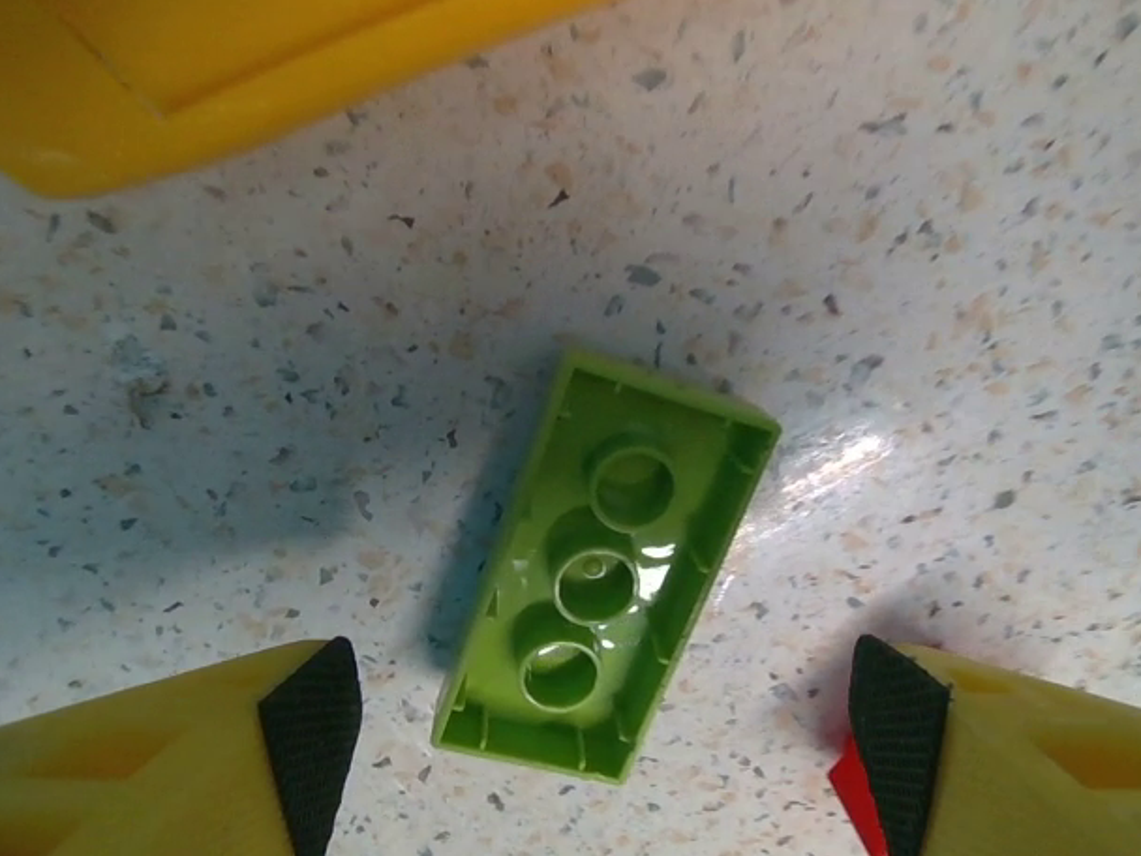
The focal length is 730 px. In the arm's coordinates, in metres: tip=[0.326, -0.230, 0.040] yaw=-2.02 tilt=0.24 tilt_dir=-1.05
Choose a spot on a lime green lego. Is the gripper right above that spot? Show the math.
Lime green lego: at (607, 564)
Going straight down, the gripper lands at: (592, 613)
Offset right in the image ≈ 0.002 m
Offset up in the image ≈ 0.007 m
Image right, in the arm's axes = (cos(yaw), sin(yaw)) = (cos(-2.02), sin(-2.02)) = (-0.434, -0.901)
Image up, in the arm's axes = (-sin(yaw), cos(yaw)) = (0.901, -0.434)
Move = offset right × image right + offset up × image up = 0.002 × (-0.434, -0.901) + 0.007 × (0.901, -0.434) = (0.005, -0.005) m
Target = tip + move = (0.326, -0.230) + (0.005, -0.005) = (0.331, -0.235) m
Length of the move = √(0.005² + (-0.005)²) = 0.007 m
Lined up (within 0.02 m)? 0.007 < 0.02, so yes
